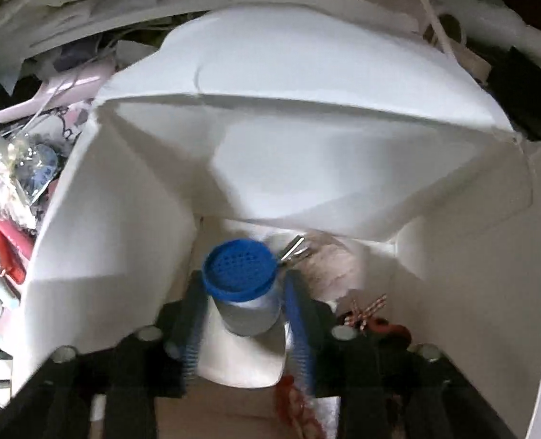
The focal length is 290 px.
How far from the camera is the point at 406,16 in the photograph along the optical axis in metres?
0.157

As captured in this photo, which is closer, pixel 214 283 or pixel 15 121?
pixel 214 283

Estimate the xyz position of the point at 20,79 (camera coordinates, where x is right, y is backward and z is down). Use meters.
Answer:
(-0.285, -0.213, -0.158)

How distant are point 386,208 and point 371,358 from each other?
0.085 m

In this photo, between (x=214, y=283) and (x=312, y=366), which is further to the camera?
(x=214, y=283)

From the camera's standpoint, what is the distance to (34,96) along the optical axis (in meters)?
0.225

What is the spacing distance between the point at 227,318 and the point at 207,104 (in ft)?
0.276

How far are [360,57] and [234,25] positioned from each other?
0.173 ft

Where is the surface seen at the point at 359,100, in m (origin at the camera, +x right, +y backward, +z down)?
(0.025, -0.073, -0.032)

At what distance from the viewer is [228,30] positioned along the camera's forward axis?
95mm

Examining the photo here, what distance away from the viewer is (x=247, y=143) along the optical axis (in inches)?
4.17

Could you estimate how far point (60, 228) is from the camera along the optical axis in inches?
3.21

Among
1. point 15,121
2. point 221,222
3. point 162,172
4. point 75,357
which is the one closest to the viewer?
point 75,357

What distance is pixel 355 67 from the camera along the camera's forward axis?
7.7 centimetres

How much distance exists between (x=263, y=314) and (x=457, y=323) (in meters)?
0.084

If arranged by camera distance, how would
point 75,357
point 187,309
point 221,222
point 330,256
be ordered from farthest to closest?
point 221,222 > point 330,256 > point 187,309 > point 75,357

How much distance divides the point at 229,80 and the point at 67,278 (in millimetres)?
89

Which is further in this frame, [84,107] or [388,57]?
[84,107]

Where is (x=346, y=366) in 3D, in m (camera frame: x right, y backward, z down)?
(0.020, -0.068, 0.038)

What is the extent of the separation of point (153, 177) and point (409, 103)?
0.113 m

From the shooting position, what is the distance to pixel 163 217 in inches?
5.74

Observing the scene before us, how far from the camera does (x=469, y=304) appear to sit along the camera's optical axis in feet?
0.310

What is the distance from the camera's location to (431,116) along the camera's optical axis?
0.070 metres
